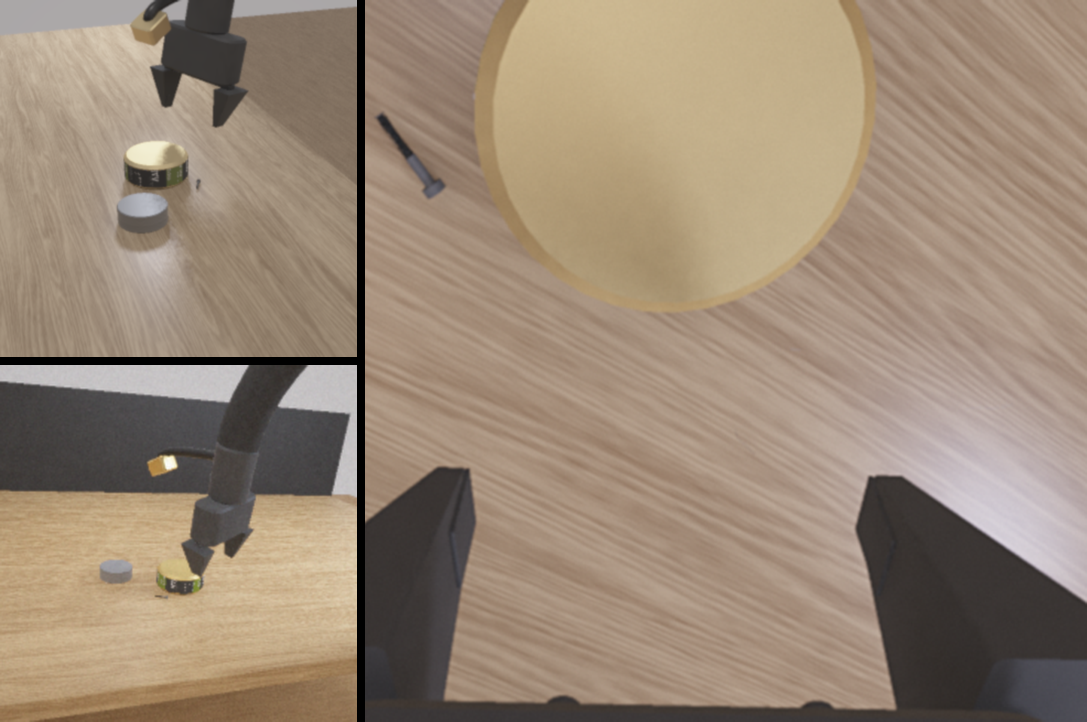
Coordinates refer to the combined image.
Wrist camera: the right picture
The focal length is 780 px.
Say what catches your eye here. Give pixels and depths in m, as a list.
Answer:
- can (673, 139): 0.162 m
- bolt (412, 160): 0.180 m

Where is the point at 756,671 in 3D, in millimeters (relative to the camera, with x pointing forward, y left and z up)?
(286, -10, -112)

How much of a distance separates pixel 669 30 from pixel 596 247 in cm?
4.6

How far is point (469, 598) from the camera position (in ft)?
0.807

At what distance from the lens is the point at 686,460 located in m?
0.240

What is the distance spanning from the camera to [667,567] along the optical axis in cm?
25.7

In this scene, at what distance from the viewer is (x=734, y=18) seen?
15.5cm

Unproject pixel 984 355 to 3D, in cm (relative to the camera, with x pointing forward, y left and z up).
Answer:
(24.5, -7.6, 0.2)

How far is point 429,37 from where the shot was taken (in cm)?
17.4

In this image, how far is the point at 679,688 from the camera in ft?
0.927

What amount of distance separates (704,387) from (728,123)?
8.8 centimetres

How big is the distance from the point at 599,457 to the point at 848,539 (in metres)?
0.090

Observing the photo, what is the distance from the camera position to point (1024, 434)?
26.2 cm

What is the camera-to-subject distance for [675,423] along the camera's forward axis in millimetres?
233
